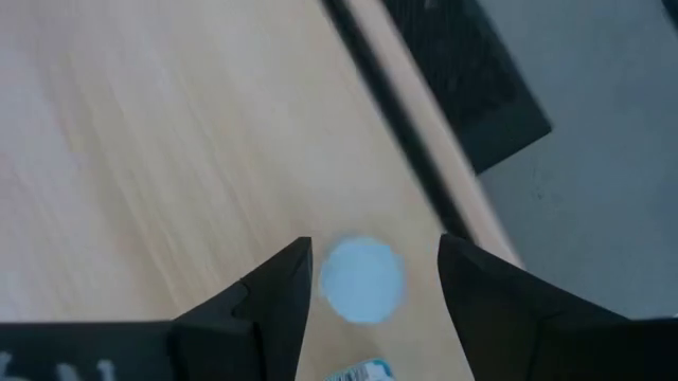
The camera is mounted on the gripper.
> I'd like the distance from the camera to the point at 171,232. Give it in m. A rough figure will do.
approximately 0.16 m
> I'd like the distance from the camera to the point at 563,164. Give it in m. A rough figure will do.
approximately 1.09 m
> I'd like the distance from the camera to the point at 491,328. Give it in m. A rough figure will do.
approximately 0.07 m
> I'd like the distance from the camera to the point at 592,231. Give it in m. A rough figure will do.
approximately 1.09 m
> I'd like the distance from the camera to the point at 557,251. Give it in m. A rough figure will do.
approximately 1.07 m
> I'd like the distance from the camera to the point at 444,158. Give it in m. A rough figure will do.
approximately 0.21 m
